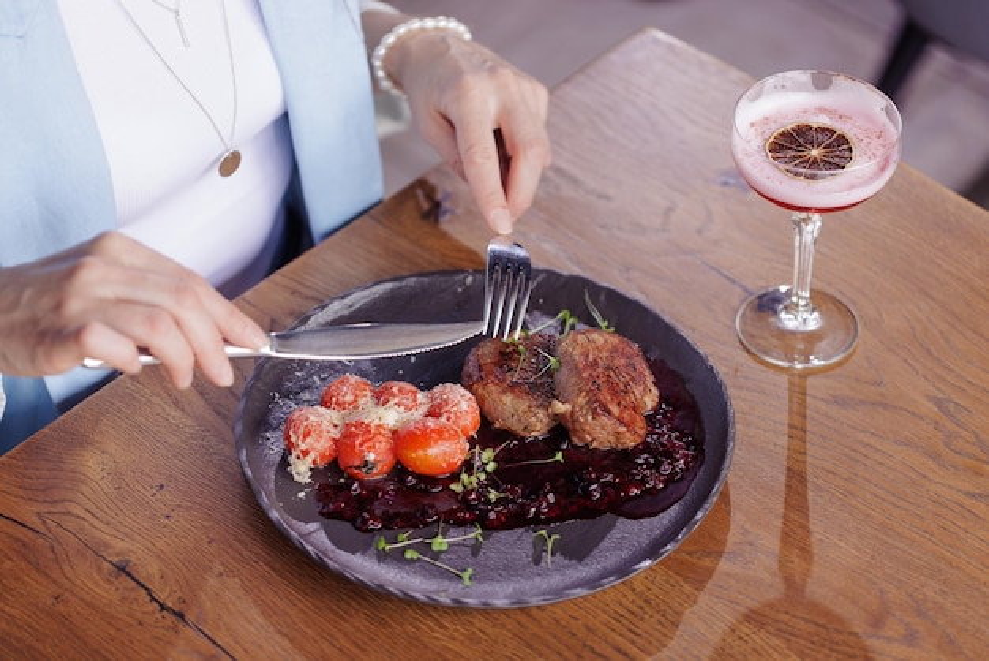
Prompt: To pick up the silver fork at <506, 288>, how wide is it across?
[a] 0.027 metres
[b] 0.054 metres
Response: [a] 0.027 metres

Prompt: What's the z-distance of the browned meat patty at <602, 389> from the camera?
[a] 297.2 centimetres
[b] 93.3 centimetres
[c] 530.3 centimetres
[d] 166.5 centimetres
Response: [b] 93.3 centimetres

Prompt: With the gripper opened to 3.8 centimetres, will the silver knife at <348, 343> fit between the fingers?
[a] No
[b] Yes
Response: [b] Yes

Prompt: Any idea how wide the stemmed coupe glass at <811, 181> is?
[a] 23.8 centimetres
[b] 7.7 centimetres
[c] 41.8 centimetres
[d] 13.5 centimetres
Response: [b] 7.7 centimetres

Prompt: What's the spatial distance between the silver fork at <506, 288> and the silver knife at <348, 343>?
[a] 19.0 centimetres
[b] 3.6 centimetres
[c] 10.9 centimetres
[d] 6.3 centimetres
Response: [c] 10.9 centimetres

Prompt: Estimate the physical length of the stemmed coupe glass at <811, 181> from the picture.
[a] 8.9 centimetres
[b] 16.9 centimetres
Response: [b] 16.9 centimetres

